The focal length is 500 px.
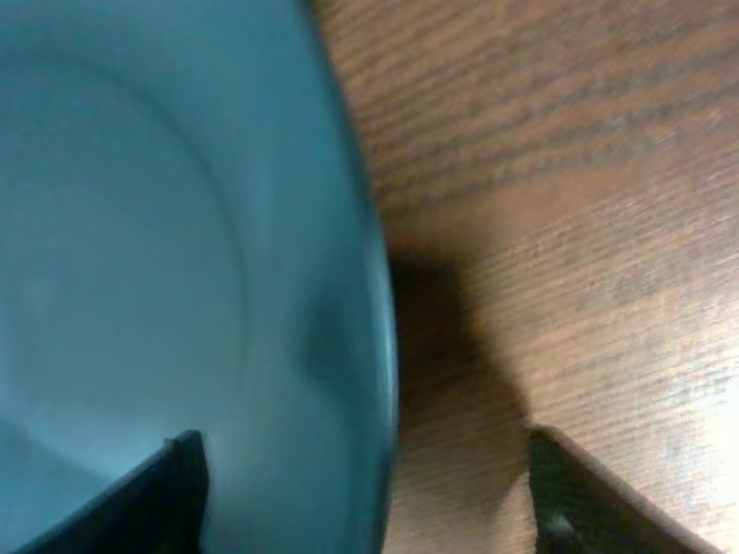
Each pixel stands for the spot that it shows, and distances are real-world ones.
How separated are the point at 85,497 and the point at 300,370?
0.07 metres

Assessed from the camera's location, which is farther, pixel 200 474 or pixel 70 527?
pixel 200 474

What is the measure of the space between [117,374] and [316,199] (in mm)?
71

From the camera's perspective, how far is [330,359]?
0.359 feet

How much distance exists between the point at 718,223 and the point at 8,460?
18.1 centimetres

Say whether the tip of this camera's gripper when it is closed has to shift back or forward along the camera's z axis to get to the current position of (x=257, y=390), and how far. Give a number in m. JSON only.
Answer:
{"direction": "forward", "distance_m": 0.023}

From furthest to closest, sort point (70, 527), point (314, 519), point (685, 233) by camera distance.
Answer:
point (314, 519)
point (685, 233)
point (70, 527)

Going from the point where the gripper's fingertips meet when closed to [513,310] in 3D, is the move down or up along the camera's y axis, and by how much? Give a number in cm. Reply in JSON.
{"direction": "up", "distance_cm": 2.8}

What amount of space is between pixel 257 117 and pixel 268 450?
0.08 metres

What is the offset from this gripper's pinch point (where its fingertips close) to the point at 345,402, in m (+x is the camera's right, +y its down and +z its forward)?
(-0.002, -0.007, 0.014)

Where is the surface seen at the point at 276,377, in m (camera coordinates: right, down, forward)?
(-0.022, 0.023, 0.115)

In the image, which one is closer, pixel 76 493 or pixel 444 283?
pixel 444 283

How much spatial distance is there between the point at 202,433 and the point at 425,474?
0.180 feet

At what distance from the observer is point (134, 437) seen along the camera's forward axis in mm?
126

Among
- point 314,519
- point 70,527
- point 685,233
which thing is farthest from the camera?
point 314,519

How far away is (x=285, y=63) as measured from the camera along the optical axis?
0.10 metres

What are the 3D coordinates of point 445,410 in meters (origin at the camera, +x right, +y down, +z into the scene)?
(0.016, 0.028, 0.104)

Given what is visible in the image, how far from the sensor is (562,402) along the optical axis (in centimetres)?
9.8

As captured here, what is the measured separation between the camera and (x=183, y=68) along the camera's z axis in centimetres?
10.9

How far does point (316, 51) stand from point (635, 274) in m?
0.07

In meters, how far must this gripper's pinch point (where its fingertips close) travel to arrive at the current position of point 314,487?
0.03

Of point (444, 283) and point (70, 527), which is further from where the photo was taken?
point (444, 283)

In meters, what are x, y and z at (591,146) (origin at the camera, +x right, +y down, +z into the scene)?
(0.040, -0.024, 0.091)

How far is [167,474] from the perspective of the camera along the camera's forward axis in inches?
2.96

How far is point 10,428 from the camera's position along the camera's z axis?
137mm

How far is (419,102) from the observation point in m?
0.10

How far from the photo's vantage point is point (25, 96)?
12.2 centimetres
